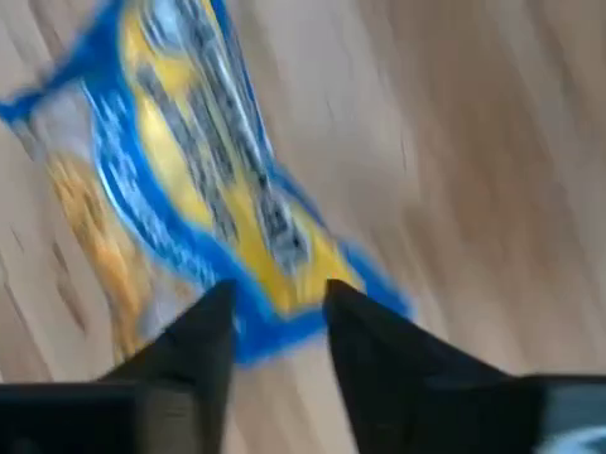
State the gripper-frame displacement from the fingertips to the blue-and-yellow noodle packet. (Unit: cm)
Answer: 2.8 left / 1.2 up / 3.3 forward
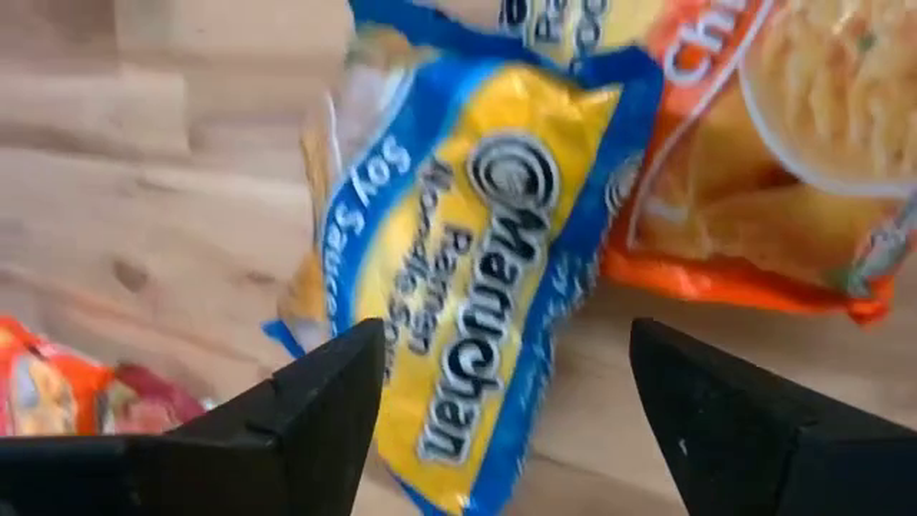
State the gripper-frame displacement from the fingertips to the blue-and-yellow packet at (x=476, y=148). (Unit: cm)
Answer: 0.9 left / 4.1 up / 2.2 forward
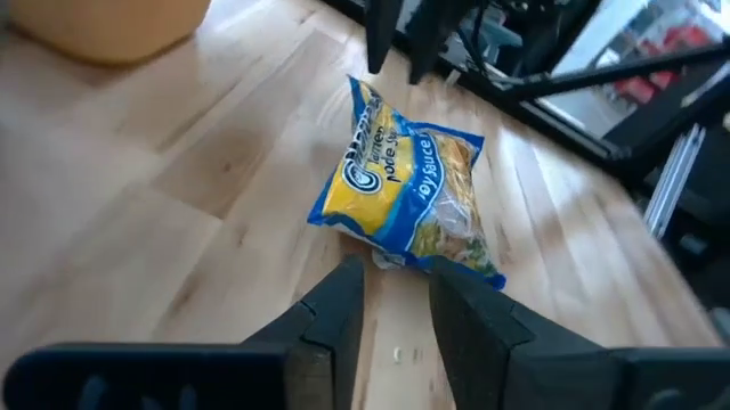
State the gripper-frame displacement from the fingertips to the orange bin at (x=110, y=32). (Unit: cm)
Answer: 14.6 left / 7.7 up / 11.5 forward
